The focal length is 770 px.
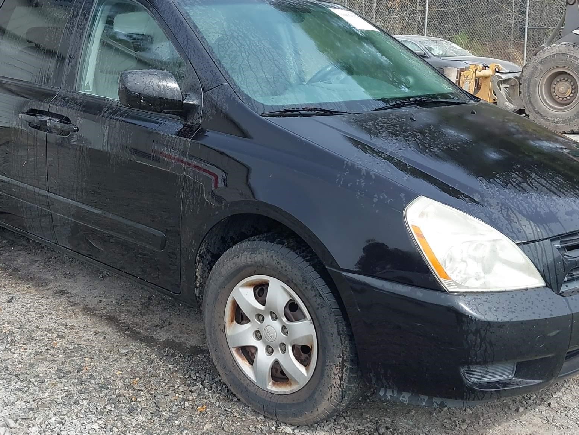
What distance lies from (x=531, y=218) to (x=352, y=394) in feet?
3.03

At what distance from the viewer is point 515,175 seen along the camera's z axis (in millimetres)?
3082

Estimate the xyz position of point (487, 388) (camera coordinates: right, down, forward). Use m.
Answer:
(0.69, 0.59, 2.77)

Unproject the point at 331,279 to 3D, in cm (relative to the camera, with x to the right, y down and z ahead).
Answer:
(15, 23, 291)

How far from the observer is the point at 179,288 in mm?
3502

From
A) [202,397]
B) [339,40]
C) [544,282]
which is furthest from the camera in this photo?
[339,40]

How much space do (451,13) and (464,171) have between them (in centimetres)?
2069

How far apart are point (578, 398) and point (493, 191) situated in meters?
1.18

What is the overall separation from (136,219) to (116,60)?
0.83m

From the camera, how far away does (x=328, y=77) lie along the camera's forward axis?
3.66 m

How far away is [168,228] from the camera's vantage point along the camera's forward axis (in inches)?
135

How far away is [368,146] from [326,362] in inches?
33.1

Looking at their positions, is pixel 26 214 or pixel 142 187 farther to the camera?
pixel 26 214

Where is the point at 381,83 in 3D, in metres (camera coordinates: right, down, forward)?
(0.46, -0.67, 3.83)

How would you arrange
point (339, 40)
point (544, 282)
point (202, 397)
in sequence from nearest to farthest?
1. point (544, 282)
2. point (202, 397)
3. point (339, 40)

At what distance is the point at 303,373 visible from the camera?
303cm

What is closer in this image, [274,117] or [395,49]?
[274,117]

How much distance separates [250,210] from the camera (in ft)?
10.1

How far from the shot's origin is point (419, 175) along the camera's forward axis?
2.90m

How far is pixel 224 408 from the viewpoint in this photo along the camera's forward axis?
3.27 meters

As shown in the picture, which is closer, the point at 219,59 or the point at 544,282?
the point at 544,282

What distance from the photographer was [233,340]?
320 centimetres

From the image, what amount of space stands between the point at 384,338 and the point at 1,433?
1529 millimetres
